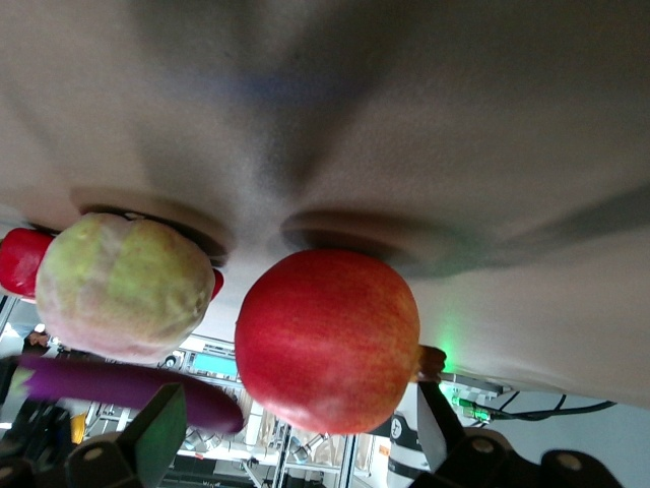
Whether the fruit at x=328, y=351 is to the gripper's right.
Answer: yes
